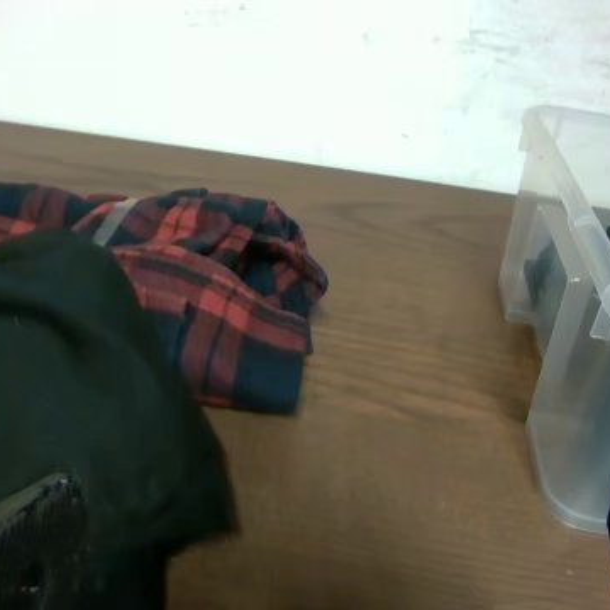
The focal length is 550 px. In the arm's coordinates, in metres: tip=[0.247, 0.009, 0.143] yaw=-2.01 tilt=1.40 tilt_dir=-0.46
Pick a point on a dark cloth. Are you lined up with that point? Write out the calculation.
Dark cloth: at (207, 246)
Where the gripper would land if lowered straight down: below the image
Gap right in the image: about -0.067 m
Gap up in the image: about 0.234 m
Image right, in the arm's axes = (cos(yaw), sin(yaw)) = (cos(-2.01), sin(-2.01)) = (-0.425, -0.905)
Image up, in the arm's axes = (-sin(yaw), cos(yaw)) = (0.905, -0.425)
Move = gap right * image right + gap up * image up = -0.067 * (-0.425, -0.905) + 0.234 * (0.905, -0.425) = (0.240, -0.039) m
Goal = tip + move = (0.247, 0.009) + (0.240, -0.039) = (0.487, -0.030) m
Distance to move = sqrt(0.240^2 + (-0.039)^2) = 0.243 m
Lined up (within 0.02 m)? 0.243 >= 0.02, so no
